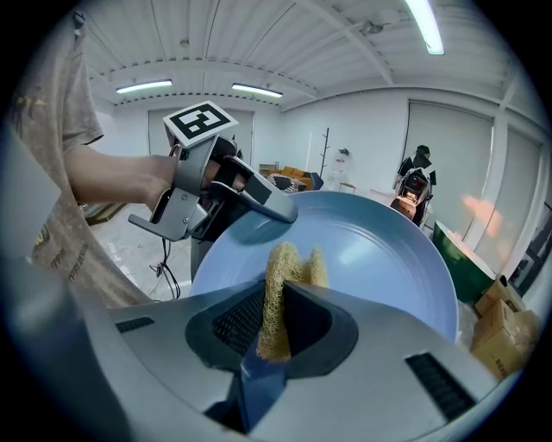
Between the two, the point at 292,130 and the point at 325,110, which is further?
the point at 292,130

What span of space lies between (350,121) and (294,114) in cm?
201.5

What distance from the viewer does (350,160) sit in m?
2.45

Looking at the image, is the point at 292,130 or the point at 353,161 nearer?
the point at 353,161

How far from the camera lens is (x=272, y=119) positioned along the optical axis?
3.99 metres

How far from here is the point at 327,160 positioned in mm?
2933

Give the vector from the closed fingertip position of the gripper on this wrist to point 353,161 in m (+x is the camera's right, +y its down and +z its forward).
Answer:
(1.673, -1.274, 2.301)

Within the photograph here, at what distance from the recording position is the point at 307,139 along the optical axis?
10.892 ft

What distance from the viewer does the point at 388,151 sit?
1.79 meters

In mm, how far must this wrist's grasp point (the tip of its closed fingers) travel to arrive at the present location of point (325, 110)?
3932

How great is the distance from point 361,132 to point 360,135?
8.1cm

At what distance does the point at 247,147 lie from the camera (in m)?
4.27

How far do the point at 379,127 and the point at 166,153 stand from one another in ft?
17.85

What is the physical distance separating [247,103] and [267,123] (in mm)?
985

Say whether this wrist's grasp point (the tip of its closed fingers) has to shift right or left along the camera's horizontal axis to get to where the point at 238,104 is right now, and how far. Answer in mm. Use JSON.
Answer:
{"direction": "left", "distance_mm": 1173}

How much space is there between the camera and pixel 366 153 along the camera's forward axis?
6.994 ft

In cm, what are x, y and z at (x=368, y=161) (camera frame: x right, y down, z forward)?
(186.2, -112.1, 214.7)

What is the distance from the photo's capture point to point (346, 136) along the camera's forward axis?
239.3cm

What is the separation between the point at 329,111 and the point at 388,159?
6.011 feet

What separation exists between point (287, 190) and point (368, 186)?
79.06 inches

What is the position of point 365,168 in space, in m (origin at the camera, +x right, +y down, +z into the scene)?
(1.822, -0.999, 2.234)

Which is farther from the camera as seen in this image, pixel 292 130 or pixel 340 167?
pixel 292 130

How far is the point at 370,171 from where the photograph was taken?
2158 millimetres

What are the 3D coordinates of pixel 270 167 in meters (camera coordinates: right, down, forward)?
(-0.174, -1.915, 4.769)
